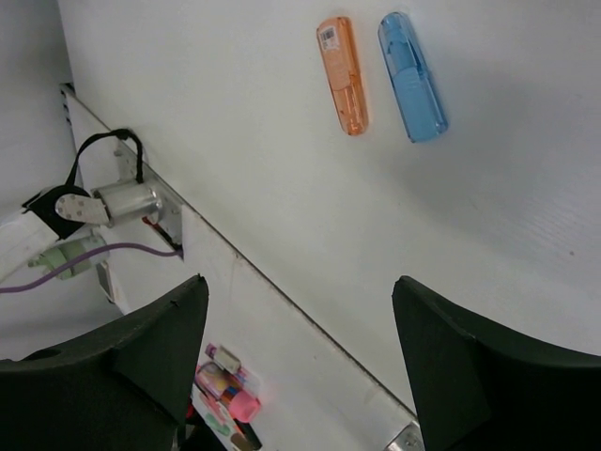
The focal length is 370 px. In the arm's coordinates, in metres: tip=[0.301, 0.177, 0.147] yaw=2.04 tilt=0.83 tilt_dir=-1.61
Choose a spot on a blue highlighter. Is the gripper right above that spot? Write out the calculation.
Blue highlighter: at (418, 101)
Spot straight below the gripper: (462, 181)
Gap right in the picture ≈ -0.034 m
Gap up in the picture ≈ 0.051 m
Picture right, in the arm's axes = (cos(yaw), sin(yaw)) = (cos(2.04), sin(2.04)) = (-0.452, 0.892)
Picture up, in the arm's axes = (-sin(yaw), cos(yaw)) = (-0.892, -0.452)
Move = gap right × picture right + gap up × picture up = -0.034 × (-0.452, 0.892) + 0.051 × (-0.892, -0.452) = (-0.030, -0.053) m
Target = tip + move = (0.301, 0.177) + (-0.030, -0.053) = (0.271, 0.124) m
Length of the move = √((-0.030)² + (-0.053)²) = 0.061 m
Lined up (within 0.02 m)? 0.061 ≥ 0.02, so no
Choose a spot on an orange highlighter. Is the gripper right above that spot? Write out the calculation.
Orange highlighter: at (334, 33)
Spot straight below the gripper: (462, 181)
Gap right in the picture ≈ -0.105 m
Gap up in the picture ≈ 0.090 m
Picture right, in the arm's axes = (cos(yaw), sin(yaw)) = (cos(2.04), sin(2.04)) = (-0.452, 0.892)
Picture up, in the arm's axes = (-sin(yaw), cos(yaw)) = (-0.892, -0.452)
Move = gap right × picture right + gap up × picture up = -0.105 × (-0.452, 0.892) + 0.090 × (-0.892, -0.452) = (-0.033, -0.134) m
Target = tip + move = (0.301, 0.177) + (-0.033, -0.134) = (0.268, 0.043) m
Length of the move = √((-0.033)² + (-0.134)²) = 0.138 m
Lined up (within 0.02 m)? 0.138 ≥ 0.02, so no
